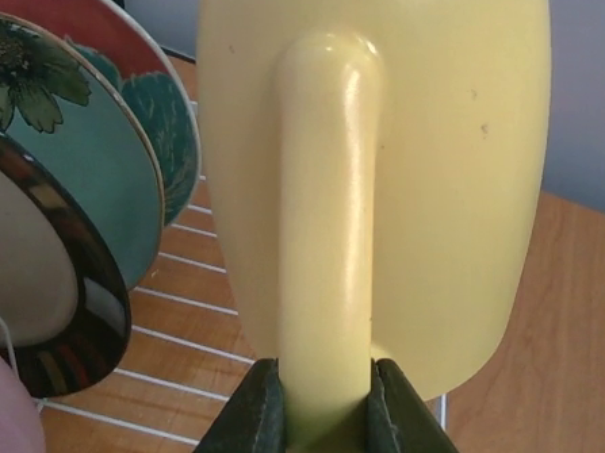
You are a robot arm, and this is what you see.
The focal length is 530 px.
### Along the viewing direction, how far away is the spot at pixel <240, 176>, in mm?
Around 97 millimeters.

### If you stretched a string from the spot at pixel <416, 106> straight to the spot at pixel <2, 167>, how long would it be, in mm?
Around 196 millimeters.

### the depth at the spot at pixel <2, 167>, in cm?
Around 21.7 centimeters.

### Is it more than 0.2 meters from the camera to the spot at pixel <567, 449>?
Yes.

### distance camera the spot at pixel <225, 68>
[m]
Around 0.090 meters.

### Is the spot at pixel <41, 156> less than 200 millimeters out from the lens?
No.

